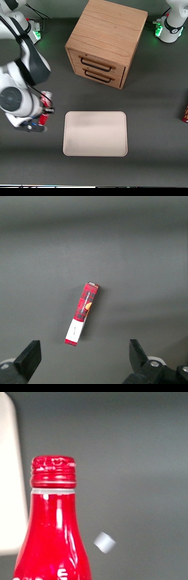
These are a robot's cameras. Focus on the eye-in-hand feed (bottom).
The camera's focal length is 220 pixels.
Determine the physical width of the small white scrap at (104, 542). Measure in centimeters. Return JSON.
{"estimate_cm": 3.6}
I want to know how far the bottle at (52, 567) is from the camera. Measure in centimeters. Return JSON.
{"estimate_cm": 11.9}
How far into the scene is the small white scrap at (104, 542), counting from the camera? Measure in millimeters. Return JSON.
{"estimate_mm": 395}
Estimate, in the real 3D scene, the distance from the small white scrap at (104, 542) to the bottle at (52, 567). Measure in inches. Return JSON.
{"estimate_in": 11.3}
